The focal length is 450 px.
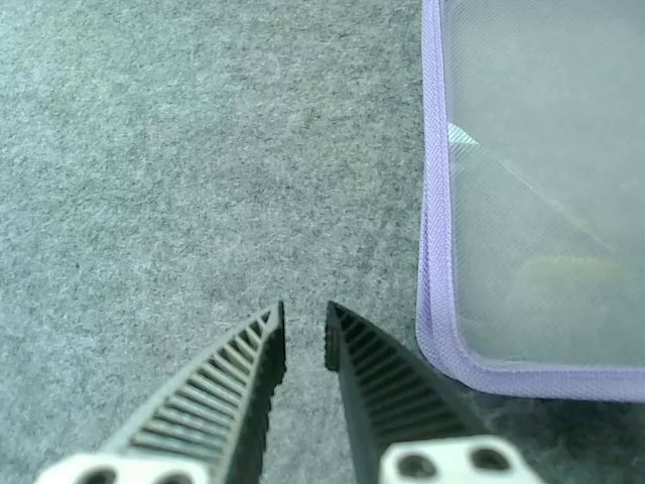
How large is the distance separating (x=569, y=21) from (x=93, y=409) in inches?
11.68

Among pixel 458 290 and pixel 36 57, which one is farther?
pixel 36 57

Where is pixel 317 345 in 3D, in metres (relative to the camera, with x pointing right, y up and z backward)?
(-0.001, -0.044, -0.192)

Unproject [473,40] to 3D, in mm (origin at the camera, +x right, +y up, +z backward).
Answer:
(81, 106, -242)

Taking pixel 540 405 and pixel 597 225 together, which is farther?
pixel 597 225

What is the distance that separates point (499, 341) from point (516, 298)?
1.9 centimetres

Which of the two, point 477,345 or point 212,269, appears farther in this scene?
point 212,269

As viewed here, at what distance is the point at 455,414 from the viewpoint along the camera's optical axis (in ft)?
0.29

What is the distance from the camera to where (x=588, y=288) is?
7.04 inches

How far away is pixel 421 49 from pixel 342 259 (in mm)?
128

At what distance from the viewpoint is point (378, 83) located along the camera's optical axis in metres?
0.24

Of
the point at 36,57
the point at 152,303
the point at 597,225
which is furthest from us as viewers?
the point at 36,57

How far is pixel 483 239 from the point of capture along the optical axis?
7.71 inches

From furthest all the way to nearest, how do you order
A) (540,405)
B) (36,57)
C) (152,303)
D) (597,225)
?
(36,57) > (152,303) > (597,225) > (540,405)

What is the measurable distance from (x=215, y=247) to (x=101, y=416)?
8.8cm

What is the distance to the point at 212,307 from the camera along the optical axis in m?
0.21

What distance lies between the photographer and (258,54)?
0.893 feet

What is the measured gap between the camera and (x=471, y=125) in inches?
8.69

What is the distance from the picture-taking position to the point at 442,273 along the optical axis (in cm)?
18.0

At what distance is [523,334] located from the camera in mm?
177

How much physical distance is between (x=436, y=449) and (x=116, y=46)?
12.65 inches

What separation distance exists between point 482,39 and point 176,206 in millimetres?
183

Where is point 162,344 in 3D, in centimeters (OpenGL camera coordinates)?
(-7.1, -4.6, -20.7)
